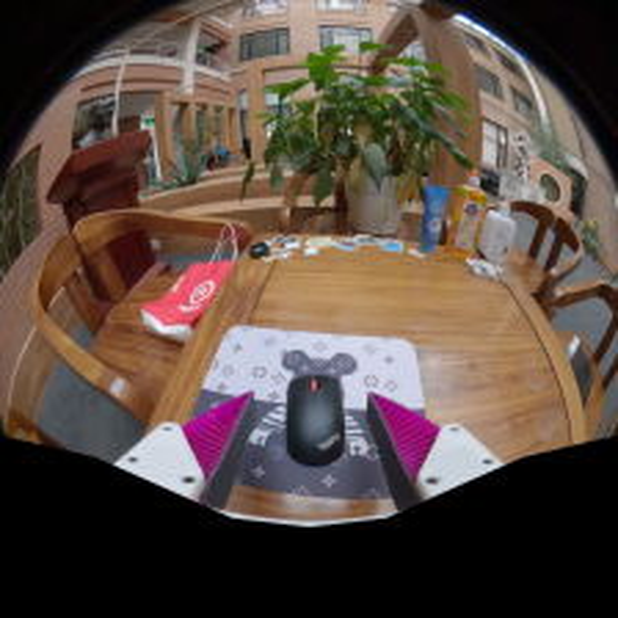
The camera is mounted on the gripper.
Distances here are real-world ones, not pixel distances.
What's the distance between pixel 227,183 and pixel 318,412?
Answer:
212 centimetres
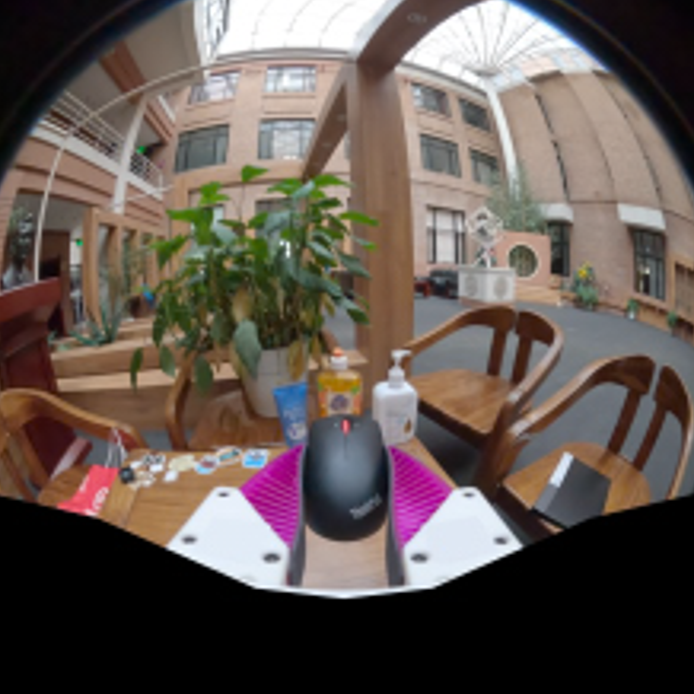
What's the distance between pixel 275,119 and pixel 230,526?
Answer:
847 centimetres
